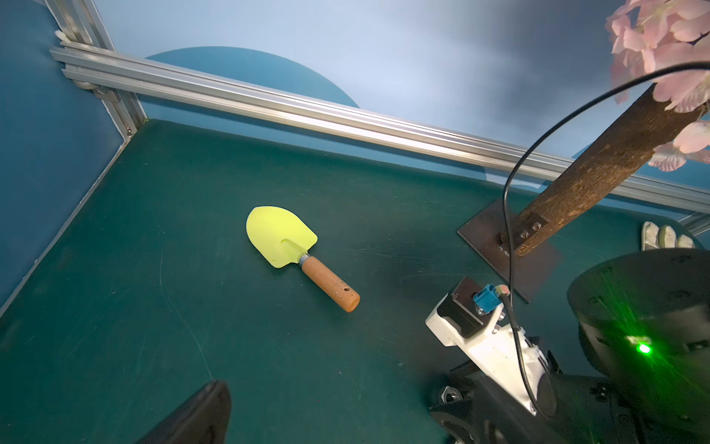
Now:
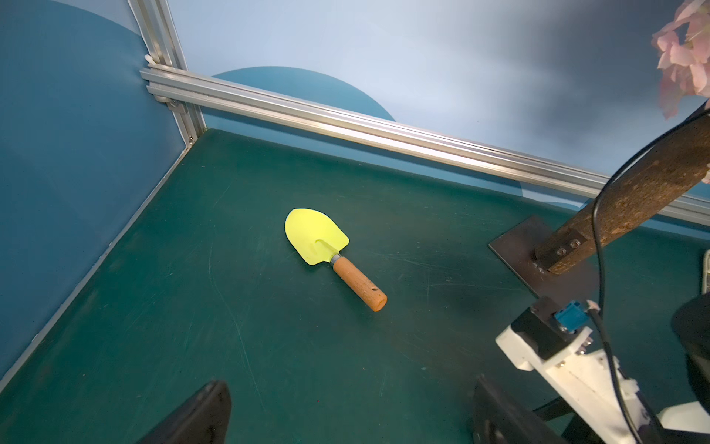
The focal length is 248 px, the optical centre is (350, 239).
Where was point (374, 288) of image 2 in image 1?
[346, 287]
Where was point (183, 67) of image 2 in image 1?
[108, 46]
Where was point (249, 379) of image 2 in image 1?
hidden
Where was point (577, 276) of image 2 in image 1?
[539, 256]
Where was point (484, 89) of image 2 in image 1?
[448, 73]
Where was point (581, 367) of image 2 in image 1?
moved
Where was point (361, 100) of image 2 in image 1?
[322, 85]
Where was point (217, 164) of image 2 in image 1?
[163, 160]
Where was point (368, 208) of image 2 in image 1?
[336, 202]
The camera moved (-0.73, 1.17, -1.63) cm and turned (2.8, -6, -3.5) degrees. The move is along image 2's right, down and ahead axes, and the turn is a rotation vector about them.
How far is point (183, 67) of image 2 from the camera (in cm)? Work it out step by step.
Same point in image 1: (108, 46)
Lens distortion: small, but non-square pixels can throw off triangulation
Depth ~ 40.1 cm
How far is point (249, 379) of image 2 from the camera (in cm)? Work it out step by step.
Same point in image 1: hidden, so can't triangulate
Depth ~ 25.2 cm
